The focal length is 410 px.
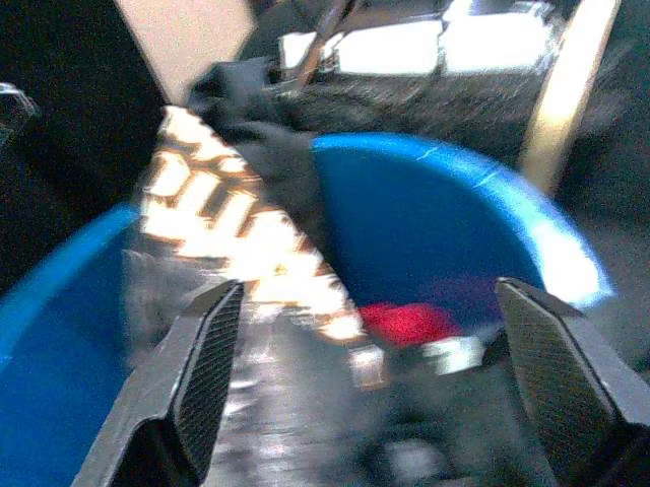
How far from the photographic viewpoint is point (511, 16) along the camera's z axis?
27.8 cm

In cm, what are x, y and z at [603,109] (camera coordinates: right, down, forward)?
(17.0, -7.9, 25.0)

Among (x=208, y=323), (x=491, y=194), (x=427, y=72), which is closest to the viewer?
(x=208, y=323)

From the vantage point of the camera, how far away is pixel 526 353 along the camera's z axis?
9.7cm

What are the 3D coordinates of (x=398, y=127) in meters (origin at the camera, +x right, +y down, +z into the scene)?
(0.049, -0.076, 0.278)

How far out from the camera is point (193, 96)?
0.338 m

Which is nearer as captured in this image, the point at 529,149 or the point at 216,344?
the point at 216,344

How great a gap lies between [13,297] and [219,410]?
0.236 metres

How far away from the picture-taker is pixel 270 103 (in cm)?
32.7

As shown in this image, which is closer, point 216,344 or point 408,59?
point 216,344

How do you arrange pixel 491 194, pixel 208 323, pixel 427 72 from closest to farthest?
pixel 208 323, pixel 491 194, pixel 427 72

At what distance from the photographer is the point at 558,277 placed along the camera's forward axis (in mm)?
161

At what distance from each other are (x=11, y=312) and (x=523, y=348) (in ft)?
0.909

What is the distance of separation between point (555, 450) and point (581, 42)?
258 mm

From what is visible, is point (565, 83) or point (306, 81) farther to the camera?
point (306, 81)

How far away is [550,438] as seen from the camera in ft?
0.273

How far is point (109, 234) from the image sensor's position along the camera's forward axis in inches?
10.80

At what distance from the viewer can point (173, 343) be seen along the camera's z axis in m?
0.080

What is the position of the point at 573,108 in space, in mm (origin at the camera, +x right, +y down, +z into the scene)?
(140, -74, 232)

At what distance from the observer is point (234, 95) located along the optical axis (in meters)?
0.330

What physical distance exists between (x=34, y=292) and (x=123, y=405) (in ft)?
0.776

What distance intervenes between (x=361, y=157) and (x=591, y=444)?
0.705 feet

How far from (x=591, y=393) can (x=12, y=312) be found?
0.954 ft
